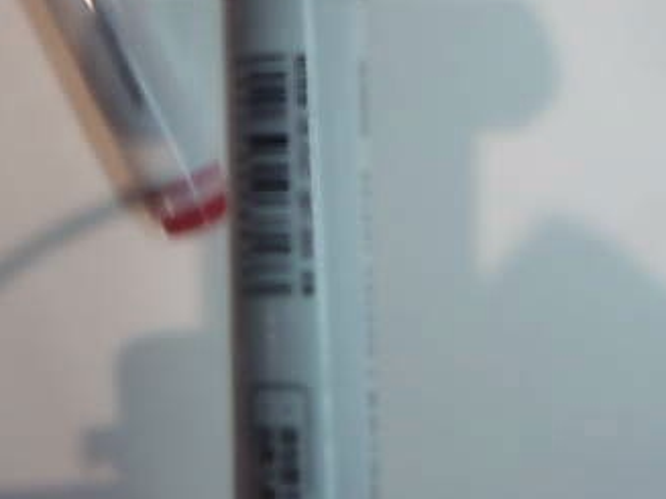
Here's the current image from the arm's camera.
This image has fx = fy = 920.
Camera-to-point seen at (286, 190) range?

roughly 3.7 inches

Checking: how far is the point at (396, 459) from the point seen at (286, 190)?

roughly 5.0 inches

What's the camera depth reading for the point at (504, 115)?

roughly 7.5 inches

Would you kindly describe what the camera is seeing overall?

A pale, pen-like object with a barcode printed along its side stands upright in the view, close to the camera. To its left is a slanted, partly see-through object with a red end, and a thin grey line runs near it. The background is a plain pale surface with soft grey-blue shadows.

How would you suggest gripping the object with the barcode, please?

Gently, across its narrow body.

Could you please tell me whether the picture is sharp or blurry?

The picture is quite blurry, so the fine print can't be read.

